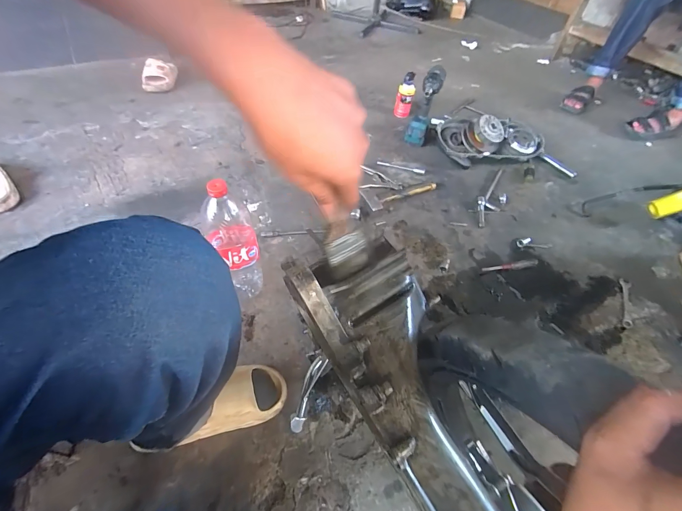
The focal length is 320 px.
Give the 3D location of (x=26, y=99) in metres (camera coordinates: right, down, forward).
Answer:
(-1.168, -0.580, 1.182)

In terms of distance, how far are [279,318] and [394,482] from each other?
38.5 centimetres

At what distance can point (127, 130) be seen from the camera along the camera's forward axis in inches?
44.80

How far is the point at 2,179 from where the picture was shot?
35.63 inches

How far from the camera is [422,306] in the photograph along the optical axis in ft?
1.20

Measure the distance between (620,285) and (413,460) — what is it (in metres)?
0.89

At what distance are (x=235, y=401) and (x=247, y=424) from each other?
0.06 m

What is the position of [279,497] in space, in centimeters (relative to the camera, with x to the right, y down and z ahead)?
(-10.4, 40.6, 53.3)

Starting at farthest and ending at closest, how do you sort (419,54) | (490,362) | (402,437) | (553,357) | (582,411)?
1. (419,54)
2. (402,437)
3. (490,362)
4. (553,357)
5. (582,411)

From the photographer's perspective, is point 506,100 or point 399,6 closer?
point 506,100

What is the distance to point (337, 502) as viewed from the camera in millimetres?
531

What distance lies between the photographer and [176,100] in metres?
1.33

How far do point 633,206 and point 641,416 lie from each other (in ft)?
3.92

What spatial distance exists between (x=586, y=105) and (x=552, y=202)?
0.76 meters

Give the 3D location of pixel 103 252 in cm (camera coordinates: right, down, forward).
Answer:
(-14.2, -0.2, 19.0)

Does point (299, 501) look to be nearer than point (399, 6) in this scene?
Yes

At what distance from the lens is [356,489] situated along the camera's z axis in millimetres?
541

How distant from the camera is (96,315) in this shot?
17.7 cm

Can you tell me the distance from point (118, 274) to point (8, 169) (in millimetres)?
1194

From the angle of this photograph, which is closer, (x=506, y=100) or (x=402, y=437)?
(x=402, y=437)

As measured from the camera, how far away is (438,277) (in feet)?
2.80

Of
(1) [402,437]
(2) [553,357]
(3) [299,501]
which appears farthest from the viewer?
(3) [299,501]

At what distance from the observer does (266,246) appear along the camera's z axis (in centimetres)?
87.0
